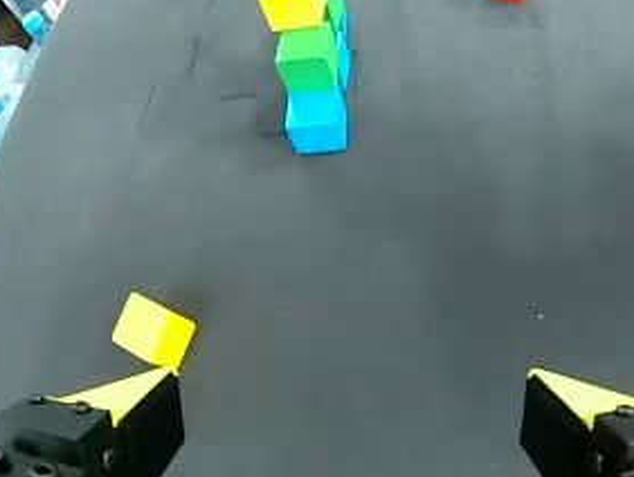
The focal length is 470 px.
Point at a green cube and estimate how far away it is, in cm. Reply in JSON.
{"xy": [306, 59], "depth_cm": 25.3}
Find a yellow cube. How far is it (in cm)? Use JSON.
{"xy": [156, 334], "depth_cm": 22.8}
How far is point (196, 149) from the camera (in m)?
0.314
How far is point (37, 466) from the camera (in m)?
0.054
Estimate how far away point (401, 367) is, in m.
0.229
